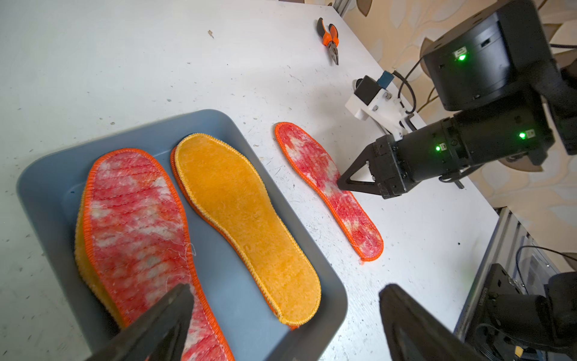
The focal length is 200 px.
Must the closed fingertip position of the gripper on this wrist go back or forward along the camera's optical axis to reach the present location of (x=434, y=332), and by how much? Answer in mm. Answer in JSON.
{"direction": "back", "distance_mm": 31}

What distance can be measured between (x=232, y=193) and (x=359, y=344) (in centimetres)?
22.4

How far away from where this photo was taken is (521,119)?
0.559ft

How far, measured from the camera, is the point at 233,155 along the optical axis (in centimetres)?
24.6

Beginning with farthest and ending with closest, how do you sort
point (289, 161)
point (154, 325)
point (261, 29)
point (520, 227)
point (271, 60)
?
point (520, 227) → point (261, 29) → point (271, 60) → point (289, 161) → point (154, 325)

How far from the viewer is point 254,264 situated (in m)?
0.21

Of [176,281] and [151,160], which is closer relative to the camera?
[176,281]

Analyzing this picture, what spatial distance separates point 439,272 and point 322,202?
231 mm

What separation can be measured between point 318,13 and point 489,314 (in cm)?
71.2

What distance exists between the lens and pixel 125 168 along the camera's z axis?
0.633 feet

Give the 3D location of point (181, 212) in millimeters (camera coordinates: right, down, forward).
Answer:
(-104, 31, 198)

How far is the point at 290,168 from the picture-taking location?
0.30 m

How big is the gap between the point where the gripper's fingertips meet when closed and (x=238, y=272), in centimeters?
14.4

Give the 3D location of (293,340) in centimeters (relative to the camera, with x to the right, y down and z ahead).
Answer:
(0.6, 15.8, 21.0)

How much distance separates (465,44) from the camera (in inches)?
6.32

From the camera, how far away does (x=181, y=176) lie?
0.22m

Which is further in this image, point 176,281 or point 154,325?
point 176,281

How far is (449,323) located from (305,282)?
255 millimetres

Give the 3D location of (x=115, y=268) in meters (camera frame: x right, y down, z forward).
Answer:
(-0.137, 0.066, 0.159)

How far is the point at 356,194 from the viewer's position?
332mm

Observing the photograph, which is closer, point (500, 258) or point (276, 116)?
point (276, 116)

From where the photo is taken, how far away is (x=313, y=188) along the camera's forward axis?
0.997 feet

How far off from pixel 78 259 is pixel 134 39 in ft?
0.95

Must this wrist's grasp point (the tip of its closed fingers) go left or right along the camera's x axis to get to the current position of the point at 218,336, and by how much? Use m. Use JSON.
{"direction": "left", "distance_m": 0.057}

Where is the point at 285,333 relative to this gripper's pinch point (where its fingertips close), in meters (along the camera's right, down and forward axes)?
(-0.003, 0.103, 0.118)

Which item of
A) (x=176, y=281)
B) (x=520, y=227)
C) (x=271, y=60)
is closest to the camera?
(x=176, y=281)

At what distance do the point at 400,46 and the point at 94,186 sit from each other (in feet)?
2.42
